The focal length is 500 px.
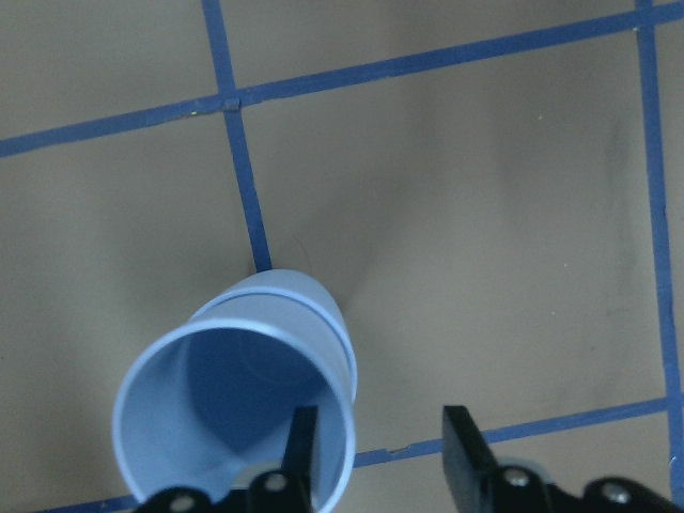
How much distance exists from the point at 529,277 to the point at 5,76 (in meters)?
0.331

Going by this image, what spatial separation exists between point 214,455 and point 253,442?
0.074 feet

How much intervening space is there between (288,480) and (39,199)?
0.868ft

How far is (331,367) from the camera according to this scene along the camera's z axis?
0.576 feet

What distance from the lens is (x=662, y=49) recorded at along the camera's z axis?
28.4 centimetres

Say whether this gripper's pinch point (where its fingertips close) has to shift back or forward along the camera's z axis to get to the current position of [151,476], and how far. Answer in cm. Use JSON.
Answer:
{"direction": "forward", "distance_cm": 3.1}

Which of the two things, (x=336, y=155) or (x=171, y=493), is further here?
(x=336, y=155)

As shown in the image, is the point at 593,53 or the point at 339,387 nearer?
the point at 339,387

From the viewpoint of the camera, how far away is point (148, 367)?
0.611 ft

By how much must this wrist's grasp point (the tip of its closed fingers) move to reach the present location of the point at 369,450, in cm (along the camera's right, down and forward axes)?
(0.5, 7.0, 16.7)

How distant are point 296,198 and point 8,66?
0.181 metres

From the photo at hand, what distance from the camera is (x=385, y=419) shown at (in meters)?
0.323

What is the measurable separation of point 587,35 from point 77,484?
42.5cm

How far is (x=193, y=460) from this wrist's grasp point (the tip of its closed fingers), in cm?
8.4

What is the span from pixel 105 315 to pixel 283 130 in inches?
6.28

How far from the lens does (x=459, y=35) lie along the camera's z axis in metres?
0.282

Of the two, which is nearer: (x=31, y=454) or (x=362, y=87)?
(x=362, y=87)

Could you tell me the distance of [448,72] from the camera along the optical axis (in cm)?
28.6

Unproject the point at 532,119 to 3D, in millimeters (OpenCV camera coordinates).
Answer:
(110, -80, 290)

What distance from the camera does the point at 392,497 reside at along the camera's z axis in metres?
0.333

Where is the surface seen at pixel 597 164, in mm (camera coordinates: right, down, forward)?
(151, -55, 295)

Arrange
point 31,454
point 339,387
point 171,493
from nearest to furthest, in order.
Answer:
point 171,493 → point 339,387 → point 31,454

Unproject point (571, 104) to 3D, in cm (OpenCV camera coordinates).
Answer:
(13.2, -8.9, 28.9)

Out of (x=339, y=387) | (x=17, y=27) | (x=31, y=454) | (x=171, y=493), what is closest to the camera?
(x=171, y=493)

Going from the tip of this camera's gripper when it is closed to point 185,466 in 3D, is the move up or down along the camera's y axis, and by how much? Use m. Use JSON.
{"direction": "down", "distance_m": 0.026}

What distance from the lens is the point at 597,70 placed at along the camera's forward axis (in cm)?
28.6

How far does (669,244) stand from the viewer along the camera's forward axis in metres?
0.304
